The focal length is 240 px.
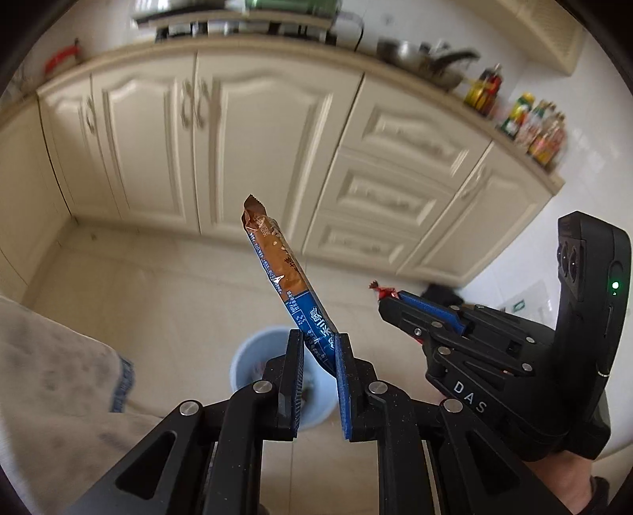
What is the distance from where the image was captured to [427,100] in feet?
1.59

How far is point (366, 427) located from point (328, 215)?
0.81m

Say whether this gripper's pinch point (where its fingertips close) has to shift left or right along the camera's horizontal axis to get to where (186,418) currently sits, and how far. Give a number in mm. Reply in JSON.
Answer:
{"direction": "left", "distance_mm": 39}

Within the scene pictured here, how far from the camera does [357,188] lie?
0.74 m

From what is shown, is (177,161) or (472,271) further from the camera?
(472,271)

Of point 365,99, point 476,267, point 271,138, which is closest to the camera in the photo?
point 365,99

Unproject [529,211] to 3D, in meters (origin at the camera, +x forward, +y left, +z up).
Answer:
(0.711, -0.824, 0.256)

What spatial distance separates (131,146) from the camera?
584mm

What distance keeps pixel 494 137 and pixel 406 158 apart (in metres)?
0.29

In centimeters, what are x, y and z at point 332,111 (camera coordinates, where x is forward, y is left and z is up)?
(54.3, -3.4, 42.0)

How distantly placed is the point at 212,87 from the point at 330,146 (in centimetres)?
37.0

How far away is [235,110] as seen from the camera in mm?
539

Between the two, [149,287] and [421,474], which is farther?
[149,287]

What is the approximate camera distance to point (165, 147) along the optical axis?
0.61 m

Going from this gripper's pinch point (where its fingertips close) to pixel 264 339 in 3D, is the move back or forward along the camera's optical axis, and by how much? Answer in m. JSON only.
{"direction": "forward", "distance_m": 0.496}

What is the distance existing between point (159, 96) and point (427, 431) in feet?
2.74

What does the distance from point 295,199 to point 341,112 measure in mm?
324

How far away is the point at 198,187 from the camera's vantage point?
2.445ft

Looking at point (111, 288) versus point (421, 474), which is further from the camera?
point (111, 288)

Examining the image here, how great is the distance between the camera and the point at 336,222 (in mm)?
862

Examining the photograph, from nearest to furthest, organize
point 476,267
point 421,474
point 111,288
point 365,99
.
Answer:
point 421,474, point 365,99, point 111,288, point 476,267

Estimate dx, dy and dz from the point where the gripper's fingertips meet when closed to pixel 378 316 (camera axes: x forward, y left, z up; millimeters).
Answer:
(870, -239, -121)

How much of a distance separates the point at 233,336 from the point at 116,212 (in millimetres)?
754

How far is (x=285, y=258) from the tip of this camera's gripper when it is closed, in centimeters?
4.8

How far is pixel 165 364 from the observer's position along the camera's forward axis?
68.0 centimetres

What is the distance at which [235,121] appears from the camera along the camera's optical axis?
566 mm

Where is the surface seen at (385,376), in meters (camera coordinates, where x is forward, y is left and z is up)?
(0.861, -0.244, -0.360)
